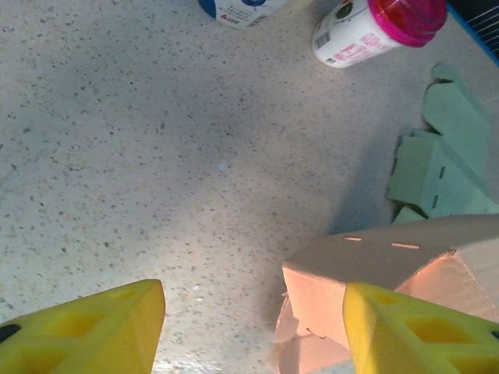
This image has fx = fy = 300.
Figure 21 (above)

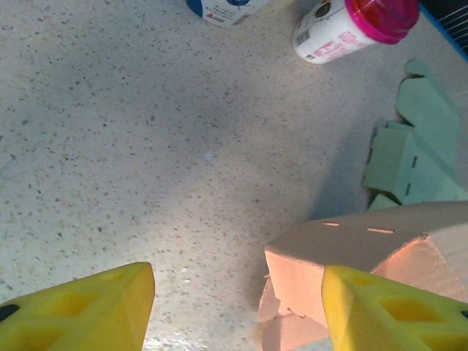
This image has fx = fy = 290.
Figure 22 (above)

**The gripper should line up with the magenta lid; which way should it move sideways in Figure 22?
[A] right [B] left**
[A]

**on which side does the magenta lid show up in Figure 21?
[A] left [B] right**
[B]

